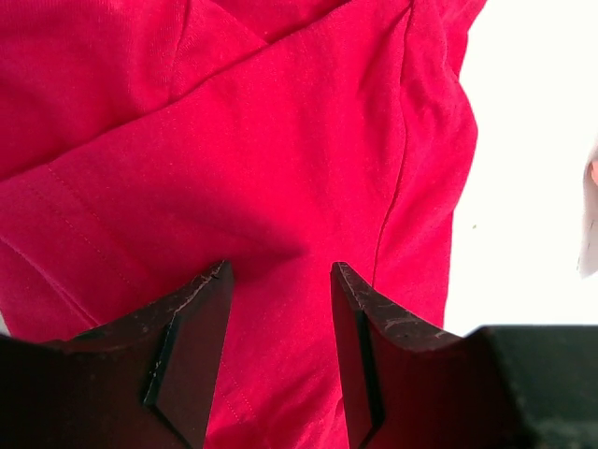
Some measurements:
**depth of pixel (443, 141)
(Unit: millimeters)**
203 millimeters.

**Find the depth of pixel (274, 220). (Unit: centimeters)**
Close to 15.2 centimeters.

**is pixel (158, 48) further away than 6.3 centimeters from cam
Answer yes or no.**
yes

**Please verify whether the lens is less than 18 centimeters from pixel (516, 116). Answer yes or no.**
no

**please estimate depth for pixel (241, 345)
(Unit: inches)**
That's 6.6 inches.

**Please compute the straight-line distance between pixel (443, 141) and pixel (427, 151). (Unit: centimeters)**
Straight line: 1.2 centimeters.

